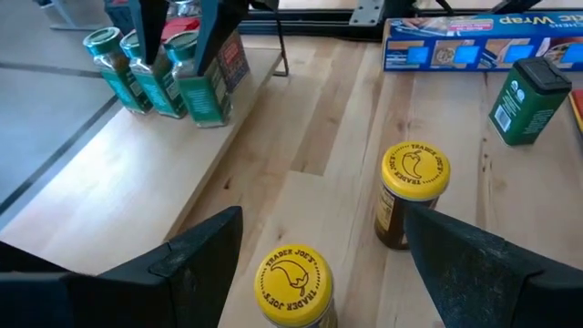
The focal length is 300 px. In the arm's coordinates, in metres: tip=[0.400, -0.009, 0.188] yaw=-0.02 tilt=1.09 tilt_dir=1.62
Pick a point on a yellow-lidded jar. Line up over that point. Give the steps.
Yellow-lidded jar: pixel (296, 282)
Spot straight below the gripper: (331, 297)
Offset right in the image ≈ -0.020 m
Offset up in the image ≈ 0.008 m
Image right, in the arm's axes = (cos(yaw), sin(yaw)) = (cos(-0.02), sin(-0.02)) = (1.000, -0.020)
Image up, in the arm's axes = (-sin(yaw), cos(yaw)) = (0.020, 1.000)
Move = offset right × image right + offset up × image up = -0.020 × (1.000, -0.020) + 0.008 × (0.020, 1.000) = (-0.020, 0.008) m
Target = tip + move = (0.400, -0.009) + (-0.020, 0.008) = (0.380, -0.001) m
Distance to move = √((-0.020)² + 0.008²) = 0.022 m
Lined up already (within 0.02 m)? 0.022 ≥ 0.02, so no
